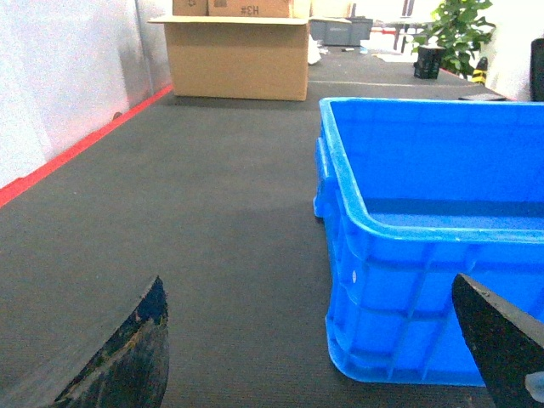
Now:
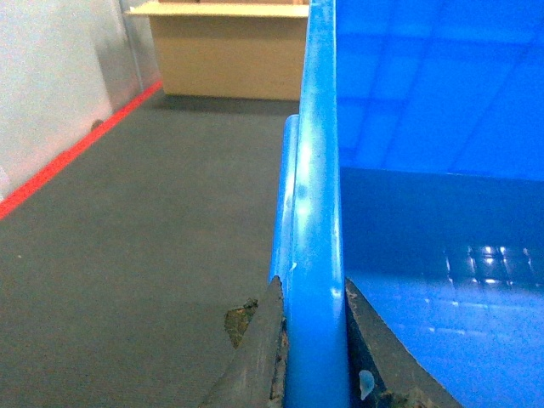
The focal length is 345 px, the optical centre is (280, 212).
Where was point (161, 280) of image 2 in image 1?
[199, 203]
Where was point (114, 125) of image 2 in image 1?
[134, 115]
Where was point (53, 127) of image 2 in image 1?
[85, 110]
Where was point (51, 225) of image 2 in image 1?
[96, 176]
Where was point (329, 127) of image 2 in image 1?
moved
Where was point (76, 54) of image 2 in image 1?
[105, 53]
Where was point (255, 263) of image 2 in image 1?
[274, 194]
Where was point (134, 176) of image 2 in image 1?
[160, 147]
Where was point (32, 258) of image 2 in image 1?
[86, 194]
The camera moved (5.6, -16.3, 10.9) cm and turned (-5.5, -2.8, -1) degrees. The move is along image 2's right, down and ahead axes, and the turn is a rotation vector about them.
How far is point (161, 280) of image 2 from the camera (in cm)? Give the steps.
In image 1: (199, 203)
Lens distortion: small
Without the rotation = (199, 203) rotated by (5.5, 2.8, 1) degrees = (217, 169)
Parallax in y = 169 − 280 = -111 px
Pixels from centre = 169 − 212 = -43 px
Depth = (focal length × move down − pixels from centre × move ahead) ÷ parallax = (345 × (-16.3) − (-43) × 10.9) ÷ (-111) = (-5623.5 − (-468.7)) ÷ (-111) = -5154.8 ÷ (-111) = 46.4 cm
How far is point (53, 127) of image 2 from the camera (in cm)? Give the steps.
In image 1: (85, 110)
Lens distortion: small
Without the rotation = (85, 110) rotated by (5.5, 2.8, 1) degrees = (103, 73)
Parallax in y = 73 − 127 = -54 px
Pixels from centre = 73 − 212 = -139 px
Depth = (focal length × move down − pixels from centre × move ahead) ÷ parallax = (345 × (-16.3) − (-139) × 10.9) ÷ (-54) = (-5623.5 − (-1515.1)) ÷ (-54) = -4108.4 ÷ (-54) = 76.1 cm
